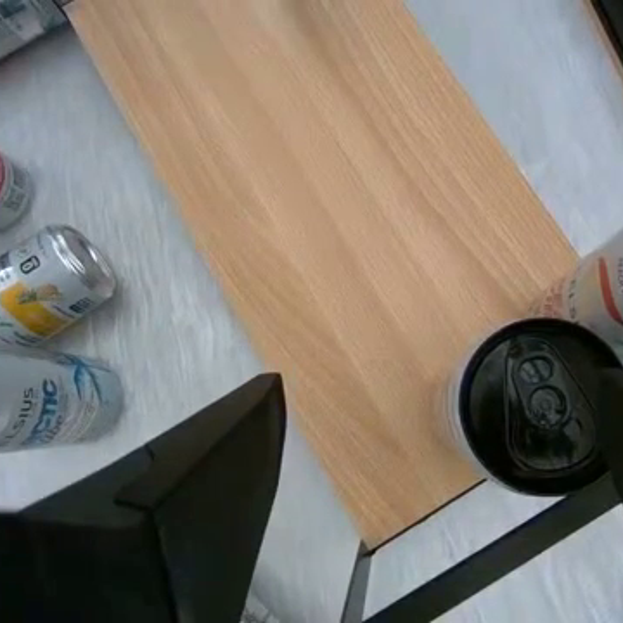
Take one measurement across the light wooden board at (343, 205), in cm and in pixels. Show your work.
Real size ≈ 19.0 cm
Endpoints: (219, 277), (485, 125)
Size in the image = √((485 - 219)² + (277 - 125)²) = 306 px
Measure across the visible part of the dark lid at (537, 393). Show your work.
Real size ≈ 5.3 cm
Endpoints: (524, 492), (547, 319)
Size in the image = √((547 - 524)² + (492 - 319)²) = 175 px
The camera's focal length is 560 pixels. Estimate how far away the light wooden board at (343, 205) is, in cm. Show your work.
Distance from the camera = focal length × real size / size in the image = 560 × 19.0 / 306 = 34.8 cm
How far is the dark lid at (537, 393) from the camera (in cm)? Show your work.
Distance from the camera = focal length × real size / size in the image = 560 × 5.3 / 175 = 17.0 cm
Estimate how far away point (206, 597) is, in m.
0.072
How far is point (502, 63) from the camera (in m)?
0.409
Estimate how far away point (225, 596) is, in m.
0.078
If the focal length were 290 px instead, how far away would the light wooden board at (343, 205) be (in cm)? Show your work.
Distance from the camera = focal length × real size / size in the image = 290 × 19.0 / 306 = 18.0 cm
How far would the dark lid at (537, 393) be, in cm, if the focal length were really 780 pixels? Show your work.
Distance from the camera = focal length × real size / size in the image = 780 × 5.3 / 175 = 23.6 cm
